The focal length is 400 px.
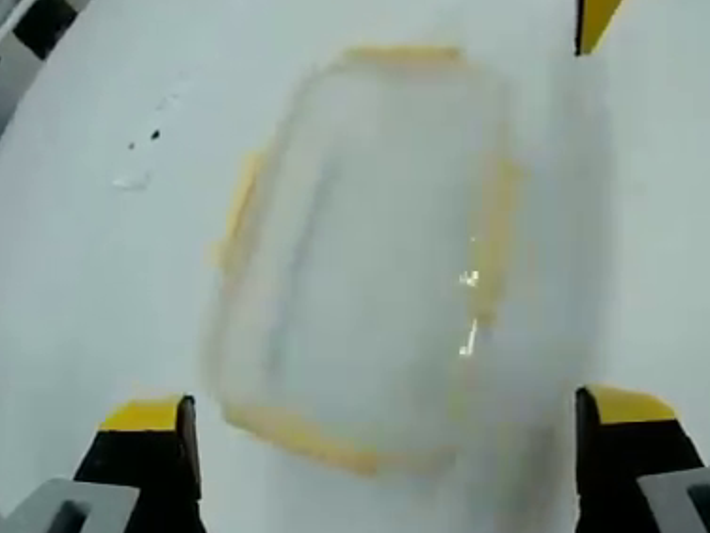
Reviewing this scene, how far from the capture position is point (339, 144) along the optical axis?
26.2 centimetres

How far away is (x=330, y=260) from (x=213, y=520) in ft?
0.632

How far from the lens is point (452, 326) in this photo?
205 millimetres

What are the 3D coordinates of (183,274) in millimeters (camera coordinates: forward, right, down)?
(274, -125, 8)

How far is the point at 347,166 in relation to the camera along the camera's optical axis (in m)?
0.255

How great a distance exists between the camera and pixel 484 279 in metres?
0.206

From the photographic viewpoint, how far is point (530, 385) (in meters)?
0.183

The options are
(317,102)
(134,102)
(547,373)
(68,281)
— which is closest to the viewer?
(547,373)

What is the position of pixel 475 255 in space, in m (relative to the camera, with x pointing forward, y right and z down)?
(0.211, 0.065, -0.005)

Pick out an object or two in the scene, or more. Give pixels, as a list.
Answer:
- clear plastic food container (373,264)

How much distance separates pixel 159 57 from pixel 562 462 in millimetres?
535

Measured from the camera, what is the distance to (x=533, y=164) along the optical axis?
214 millimetres

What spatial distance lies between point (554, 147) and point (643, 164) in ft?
0.193

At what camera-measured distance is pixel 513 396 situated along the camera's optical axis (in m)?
0.184

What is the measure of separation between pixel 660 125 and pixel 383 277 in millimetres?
205

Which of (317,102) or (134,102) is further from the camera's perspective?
(134,102)

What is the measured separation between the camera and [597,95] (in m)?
0.210

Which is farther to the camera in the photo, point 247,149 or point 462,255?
point 247,149
